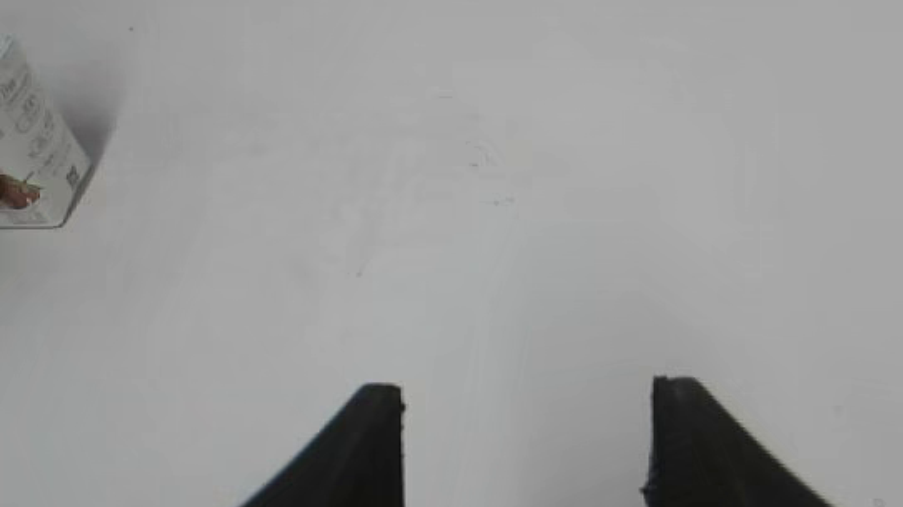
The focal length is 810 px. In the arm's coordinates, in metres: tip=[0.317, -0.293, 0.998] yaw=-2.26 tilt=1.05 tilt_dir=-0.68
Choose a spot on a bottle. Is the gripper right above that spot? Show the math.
Bottle: pixel (34, 150)
Spot straight below the gripper: below the picture
Gap right in the picture: about -0.250 m
Gap up in the picture: about 0.251 m
Picture right, in the arm's axes = (cos(yaw), sin(yaw)) = (cos(-2.26), sin(-2.26)) = (-0.636, -0.772)
Picture up, in the arm's axes = (-sin(yaw), cos(yaw)) = (0.772, -0.636)
Move = gap right * picture right + gap up * picture up = -0.250 * (-0.636, -0.772) + 0.251 * (0.772, -0.636) = (0.353, 0.033) m
Goal = tip + move = (0.317, -0.293) + (0.353, 0.033) = (0.670, -0.260) m
Distance to move = sqrt(0.353^2 + 0.033^2) = 0.355 m
Lined up (within 0.02 m)? 0.355 >= 0.02, so no
